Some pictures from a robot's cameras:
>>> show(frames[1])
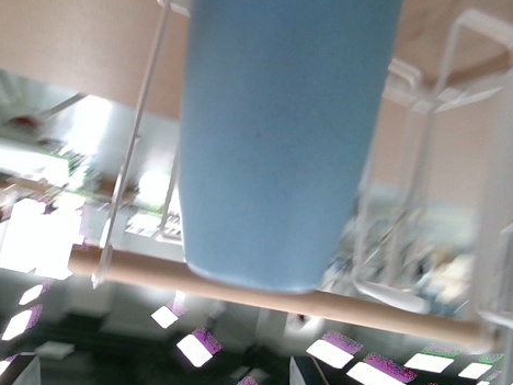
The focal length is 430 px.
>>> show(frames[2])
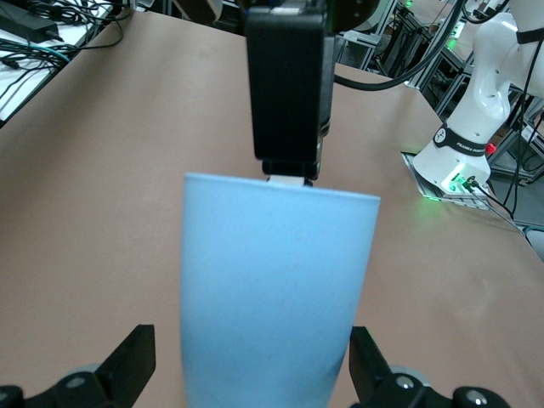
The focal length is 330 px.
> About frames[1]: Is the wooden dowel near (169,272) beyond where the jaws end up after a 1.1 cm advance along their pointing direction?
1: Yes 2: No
1: Yes
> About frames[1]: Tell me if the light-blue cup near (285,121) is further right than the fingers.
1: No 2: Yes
2: Yes
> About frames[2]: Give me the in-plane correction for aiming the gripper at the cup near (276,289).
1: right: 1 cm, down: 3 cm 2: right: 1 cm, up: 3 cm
2: right: 1 cm, up: 3 cm
